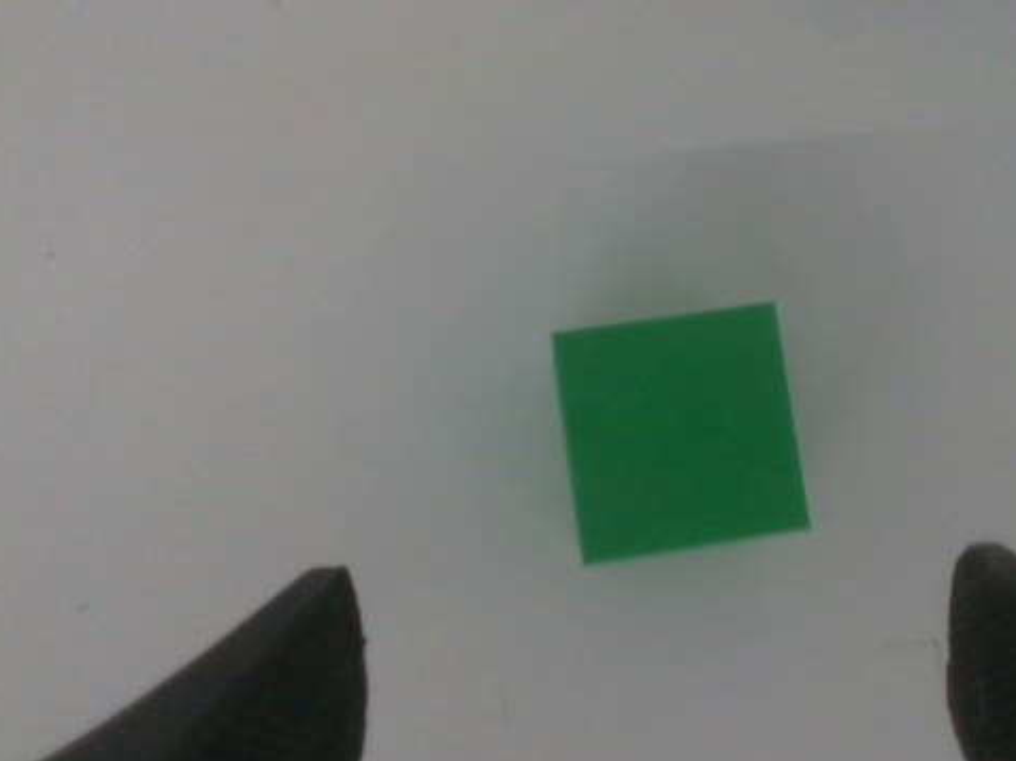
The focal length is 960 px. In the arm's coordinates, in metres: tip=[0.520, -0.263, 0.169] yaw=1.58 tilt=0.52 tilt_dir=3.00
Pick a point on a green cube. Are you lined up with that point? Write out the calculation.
Green cube: pixel (674, 401)
Spot straight below the gripper: (618, 566)
Offset right in the picture: about 0.010 m
Offset up in the picture: about 0.036 m
Picture right, in the arm's axes = (cos(yaw), sin(yaw)) = (cos(1.58), sin(1.58)) = (-0.009, 1.000)
Picture up, in the arm's axes = (-sin(yaw), cos(yaw)) = (-1.000, -0.009)
Move = offset right * picture right + offset up * picture up = 0.010 * (-0.009, 1.000) + 0.036 * (-1.000, -0.009) = (-0.036, 0.010) m
Goal = tip + move = (0.520, -0.263) + (-0.036, 0.010) = (0.484, -0.253) m
Length of the move = sqrt((-0.036)^2 + 0.010^2) = 0.037 m
Lined up (within 0.02 m)? 0.037 >= 0.02, so no
